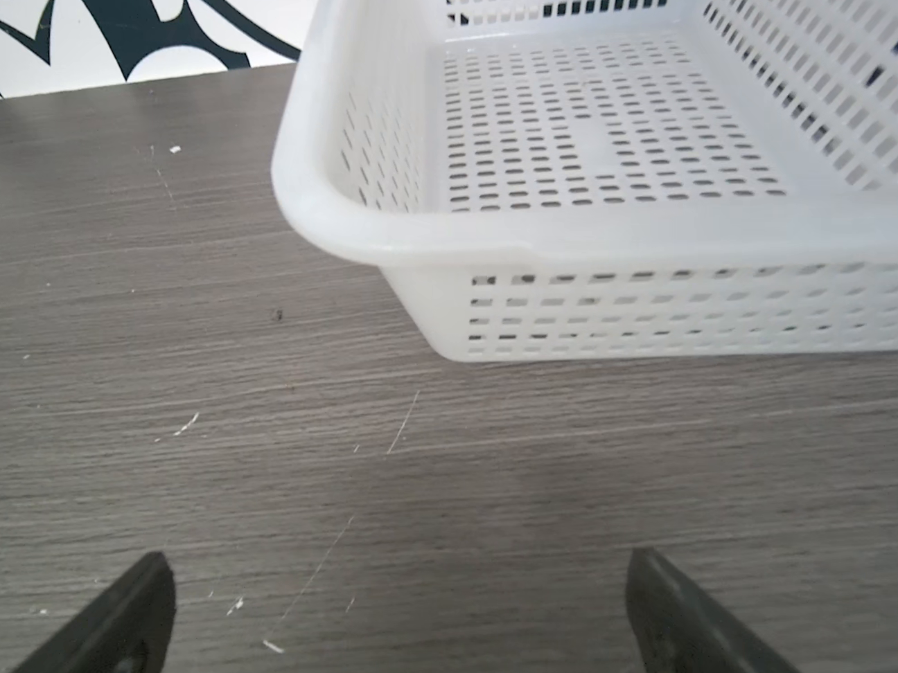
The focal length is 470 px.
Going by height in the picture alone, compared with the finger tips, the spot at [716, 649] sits lower.
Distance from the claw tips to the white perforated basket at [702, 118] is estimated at 297 mm.
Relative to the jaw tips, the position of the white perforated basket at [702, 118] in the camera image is higher.
